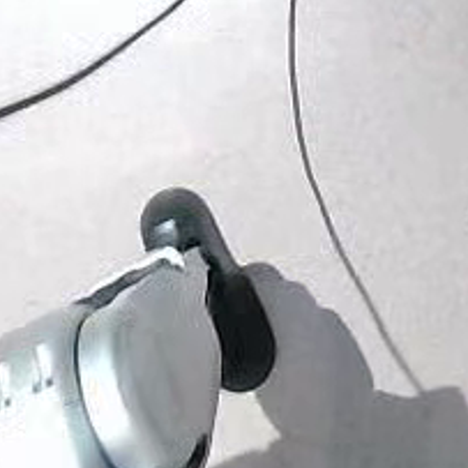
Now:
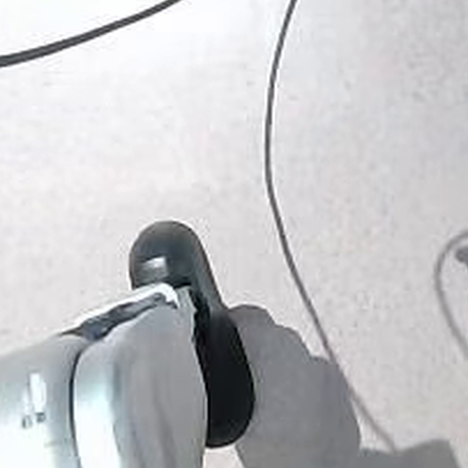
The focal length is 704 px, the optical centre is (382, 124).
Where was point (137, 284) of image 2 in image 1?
[149, 248]
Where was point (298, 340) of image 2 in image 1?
[306, 291]
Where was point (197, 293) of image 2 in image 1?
[207, 253]
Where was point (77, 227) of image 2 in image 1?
[88, 201]
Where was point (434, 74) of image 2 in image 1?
[417, 25]
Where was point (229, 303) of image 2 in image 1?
[240, 260]
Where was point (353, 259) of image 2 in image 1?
[354, 209]
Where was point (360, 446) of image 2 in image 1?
[377, 381]
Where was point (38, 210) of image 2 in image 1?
[49, 189]
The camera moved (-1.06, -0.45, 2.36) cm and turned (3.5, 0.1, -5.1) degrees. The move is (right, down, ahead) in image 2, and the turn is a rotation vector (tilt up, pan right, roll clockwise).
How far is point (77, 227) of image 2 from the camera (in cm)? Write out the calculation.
Match in image 1: (88, 201)
Lens distortion: small
Without the rotation = (88, 201) rotated by (-3.5, -0.1, 5.1) degrees = (77, 218)
Disparity in y = 218 - 227 = -9 px, too small to triangulate
Depth by eye ≈ 62.9 cm
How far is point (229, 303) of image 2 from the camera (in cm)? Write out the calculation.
Match in image 1: (240, 260)
Lens distortion: small
Without the rotation = (240, 260) rotated by (-3.5, -0.1, 5.1) degrees = (223, 292)
Disparity in y = 292 - 303 = -11 px
Pixels from centre = 292 - 124 = 168 px
Depth = (focal length · move down - pixels from centre · move ahead) / disparity = (704 · (-0.45) - 168 · 2.36) / (-11) = (-316.8 - 396.48) / (-11) = -713.28 / (-11) = 64.8 cm
